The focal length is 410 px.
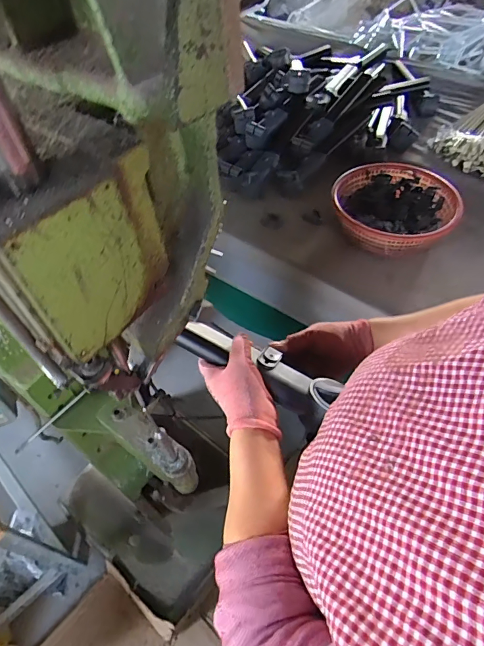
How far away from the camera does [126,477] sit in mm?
1110

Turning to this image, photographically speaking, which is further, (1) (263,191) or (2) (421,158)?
(2) (421,158)

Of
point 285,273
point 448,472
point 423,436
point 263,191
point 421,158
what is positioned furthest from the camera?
point 421,158

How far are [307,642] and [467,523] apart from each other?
163 mm

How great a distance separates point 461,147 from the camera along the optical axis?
125.7 cm

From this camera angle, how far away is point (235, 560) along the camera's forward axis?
0.356 m

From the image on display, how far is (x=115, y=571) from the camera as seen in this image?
3.954ft

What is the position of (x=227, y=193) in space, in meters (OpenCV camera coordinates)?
(-0.040, -0.364, 1.156)

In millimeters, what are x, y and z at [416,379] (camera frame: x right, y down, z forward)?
(129, 42, 303)

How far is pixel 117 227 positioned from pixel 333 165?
1056mm

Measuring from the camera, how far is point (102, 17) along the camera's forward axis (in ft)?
0.781

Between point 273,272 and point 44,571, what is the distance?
104.4 centimetres

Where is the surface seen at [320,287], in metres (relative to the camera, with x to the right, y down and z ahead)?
(0.193, -0.088, 1.009)

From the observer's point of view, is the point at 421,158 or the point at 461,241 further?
the point at 421,158

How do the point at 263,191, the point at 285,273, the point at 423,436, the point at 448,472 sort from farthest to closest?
the point at 263,191 → the point at 285,273 → the point at 423,436 → the point at 448,472

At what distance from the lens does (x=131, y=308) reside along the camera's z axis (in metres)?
0.317

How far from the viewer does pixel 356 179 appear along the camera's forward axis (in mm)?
1110

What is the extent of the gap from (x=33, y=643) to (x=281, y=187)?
1490 millimetres

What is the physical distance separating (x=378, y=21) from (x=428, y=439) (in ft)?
8.647

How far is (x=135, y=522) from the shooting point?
1.277 m

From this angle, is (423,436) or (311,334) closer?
(423,436)

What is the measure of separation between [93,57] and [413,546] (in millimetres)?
379

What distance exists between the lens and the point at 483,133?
1.231 m
